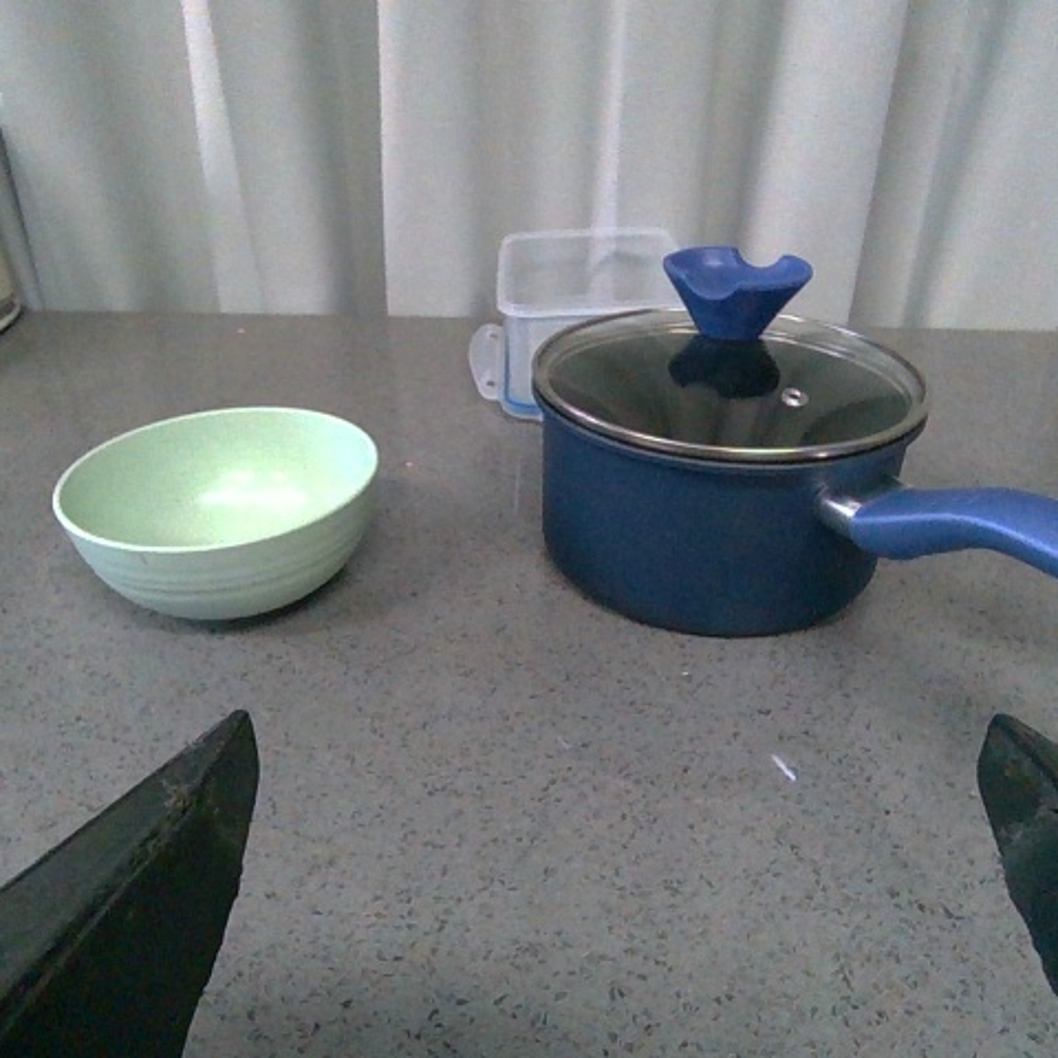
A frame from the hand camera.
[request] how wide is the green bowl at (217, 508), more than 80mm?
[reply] yes
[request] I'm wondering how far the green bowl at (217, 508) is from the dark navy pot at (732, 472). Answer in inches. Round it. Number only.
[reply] 10
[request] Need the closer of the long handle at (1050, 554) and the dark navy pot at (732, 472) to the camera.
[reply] long handle
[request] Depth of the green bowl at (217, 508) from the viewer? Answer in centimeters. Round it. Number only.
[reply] 43
